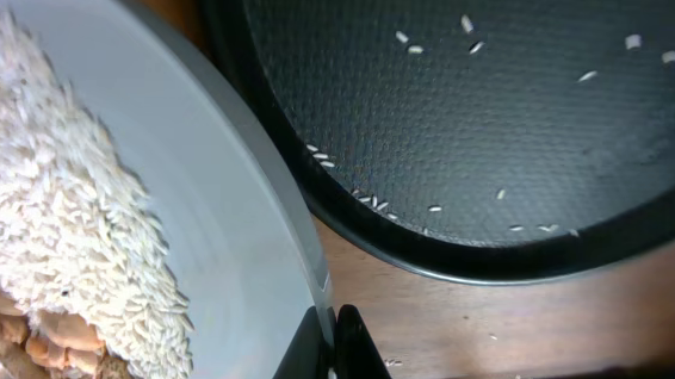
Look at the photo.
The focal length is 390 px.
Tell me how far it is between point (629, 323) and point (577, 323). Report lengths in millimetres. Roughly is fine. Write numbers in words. forty-seven millimetres
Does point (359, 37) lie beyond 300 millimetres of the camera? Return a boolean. false
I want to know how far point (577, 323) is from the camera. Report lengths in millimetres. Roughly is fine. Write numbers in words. two hundred ninety-five millimetres
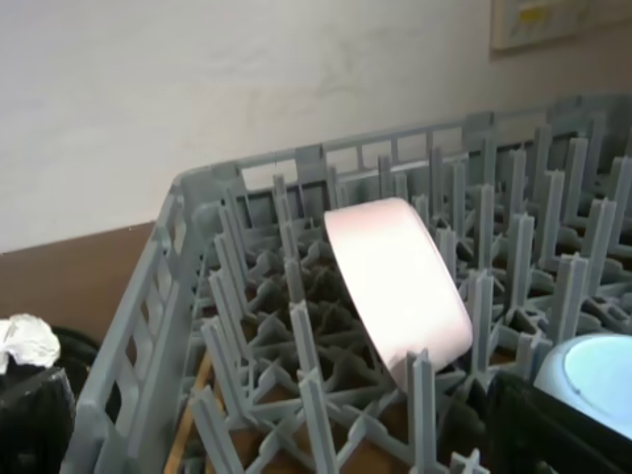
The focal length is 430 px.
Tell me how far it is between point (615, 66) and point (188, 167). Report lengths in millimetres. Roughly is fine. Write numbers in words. six hundred seven millimetres
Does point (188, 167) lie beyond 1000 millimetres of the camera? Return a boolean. false
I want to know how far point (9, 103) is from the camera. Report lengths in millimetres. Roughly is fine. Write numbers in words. five hundred eight millimetres
